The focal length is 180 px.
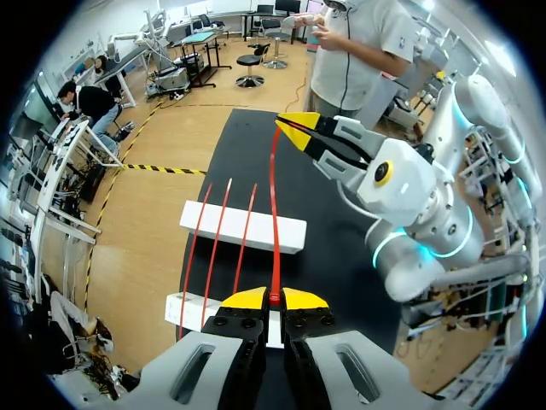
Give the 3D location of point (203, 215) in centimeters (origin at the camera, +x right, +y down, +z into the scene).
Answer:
(-16.1, 1.0, 37.4)

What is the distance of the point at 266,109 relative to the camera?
171.8cm

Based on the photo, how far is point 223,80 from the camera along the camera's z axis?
75.38 inches

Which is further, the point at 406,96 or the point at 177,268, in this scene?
the point at 406,96

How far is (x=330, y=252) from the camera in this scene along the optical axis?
0.481 metres

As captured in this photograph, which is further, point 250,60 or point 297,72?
point 297,72

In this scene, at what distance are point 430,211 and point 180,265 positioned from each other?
1.363 m

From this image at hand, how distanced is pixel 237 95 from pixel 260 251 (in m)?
2.035

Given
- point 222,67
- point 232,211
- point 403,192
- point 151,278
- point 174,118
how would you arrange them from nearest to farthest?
point 403,192 → point 232,211 → point 151,278 → point 174,118 → point 222,67

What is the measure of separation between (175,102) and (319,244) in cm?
239.5

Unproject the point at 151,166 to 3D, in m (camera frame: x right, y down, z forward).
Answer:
(-1.195, -0.421, 1.380)

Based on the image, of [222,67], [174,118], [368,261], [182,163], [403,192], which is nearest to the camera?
[403,192]

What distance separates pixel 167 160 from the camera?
141.7cm

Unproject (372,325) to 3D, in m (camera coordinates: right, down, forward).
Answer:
(0.288, 0.346, 0.409)

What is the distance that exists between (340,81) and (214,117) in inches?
58.01

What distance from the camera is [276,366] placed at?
35.3 cm

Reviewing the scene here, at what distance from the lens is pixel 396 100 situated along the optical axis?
159.6 centimetres

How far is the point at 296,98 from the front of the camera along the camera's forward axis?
184.2 cm

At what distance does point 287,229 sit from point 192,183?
1.234 metres

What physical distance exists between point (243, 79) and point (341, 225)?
234.0cm

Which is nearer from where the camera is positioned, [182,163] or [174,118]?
[182,163]

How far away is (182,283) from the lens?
1.382 ft

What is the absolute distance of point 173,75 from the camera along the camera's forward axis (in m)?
1.491
